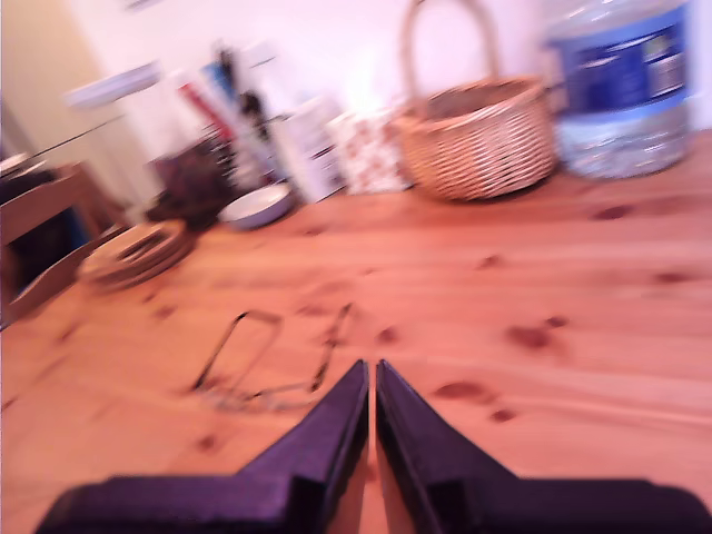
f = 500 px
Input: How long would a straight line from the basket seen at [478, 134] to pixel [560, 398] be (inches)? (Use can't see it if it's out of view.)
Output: 14.5
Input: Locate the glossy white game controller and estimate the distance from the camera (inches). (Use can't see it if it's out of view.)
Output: can't see it
